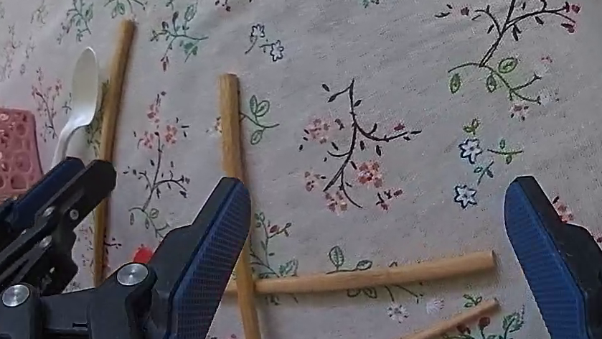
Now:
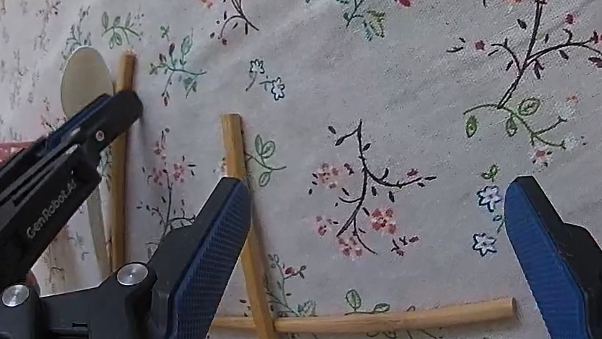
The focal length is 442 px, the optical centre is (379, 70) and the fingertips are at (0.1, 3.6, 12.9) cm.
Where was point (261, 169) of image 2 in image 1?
[254, 127]
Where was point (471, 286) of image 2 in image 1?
[452, 238]
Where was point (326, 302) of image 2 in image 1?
[309, 260]
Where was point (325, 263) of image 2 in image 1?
[310, 219]
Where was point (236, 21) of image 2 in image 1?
out of view
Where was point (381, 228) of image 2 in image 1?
[367, 181]
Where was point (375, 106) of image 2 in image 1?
[368, 65]
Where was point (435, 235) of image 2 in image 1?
[419, 188]
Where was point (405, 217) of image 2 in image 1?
[391, 170]
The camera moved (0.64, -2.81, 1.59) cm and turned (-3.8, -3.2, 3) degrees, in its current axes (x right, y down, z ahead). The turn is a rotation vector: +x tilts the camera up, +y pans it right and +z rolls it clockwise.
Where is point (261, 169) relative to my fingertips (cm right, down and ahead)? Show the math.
In image 1: (254, 127)
Lens distortion: small
With the camera's turn undone = (254, 127) rotated by (3.8, 3.2, -3) degrees = (283, 103)
Disparity in y = 103 - 169 = -66 px
Pixels from centre = 103 - 70 = 33 px
Depth = (focal length · move down - pixels from centre · move ahead) / disparity = (442 · (-2.81) - 33 · 1.59) / (-66) = (-1242.02 - 52.47) / (-66) = -1294.49 / (-66) = 19.6 cm
Right of the camera ≈ -5.5 cm
Down from the camera ≈ 4.6 cm
Offset = (right, down, depth) - fingertips = (-5.5, 4.6, 19.6) - (0.1, 3.6, 12.9) = (-5.6, 1.0, 6.7) cm
Between the fingers? no
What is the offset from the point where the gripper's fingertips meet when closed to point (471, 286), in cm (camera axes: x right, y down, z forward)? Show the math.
In image 1: (452, 238)
Lens distortion: too large to triangulate
Estimated depth ≈ 15.3 cm
Right of the camera ≈ 3.5 cm
Down from the camera ≈ 8.3 cm
Offset = (right, down, depth) - fingertips = (3.5, 8.3, 15.3) - (0.1, 3.6, 12.9) = (3.4, 4.7, 2.4) cm
Between the fingers? no
